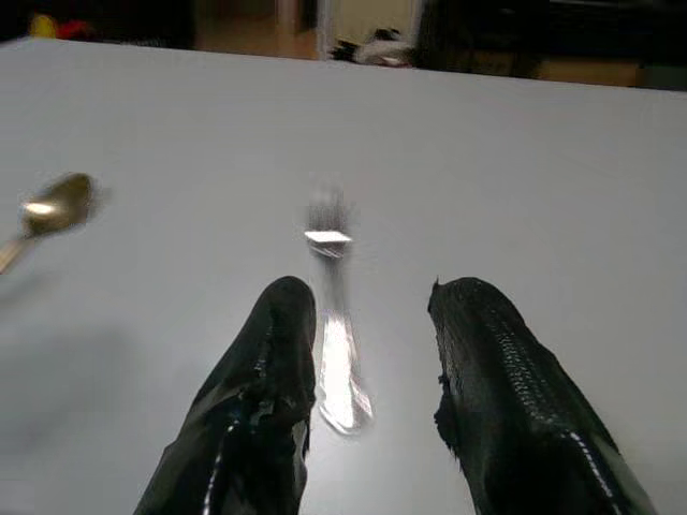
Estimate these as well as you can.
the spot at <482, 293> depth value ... 8.7cm
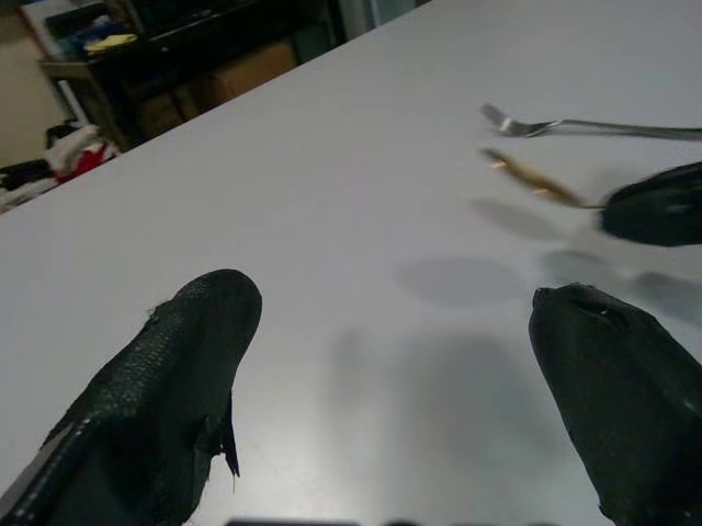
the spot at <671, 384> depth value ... 6.3cm
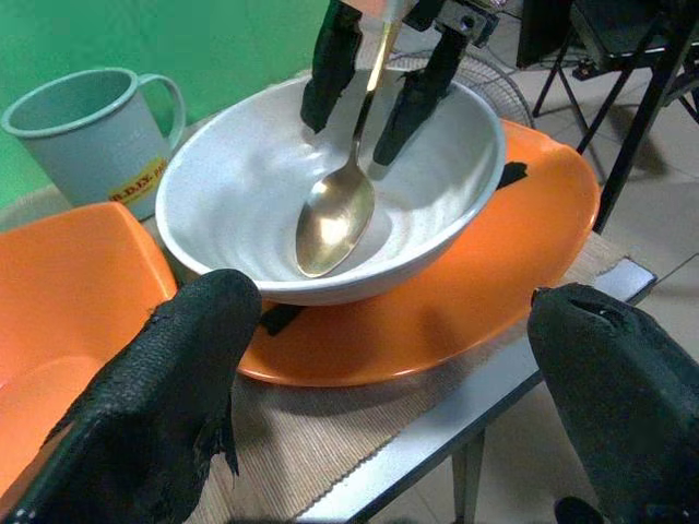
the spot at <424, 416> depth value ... 18.6cm
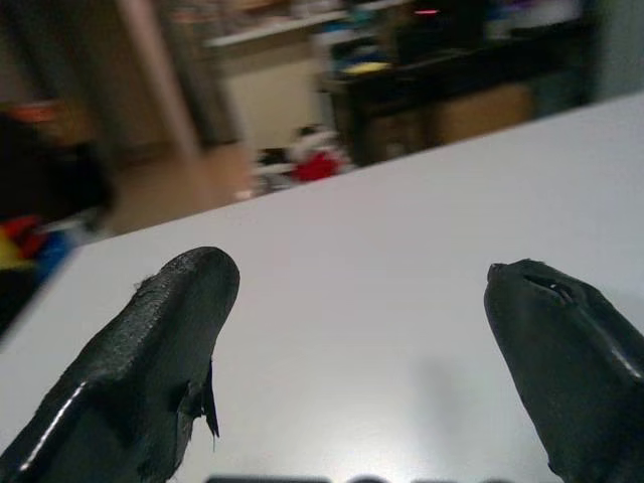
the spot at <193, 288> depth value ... 7.7cm
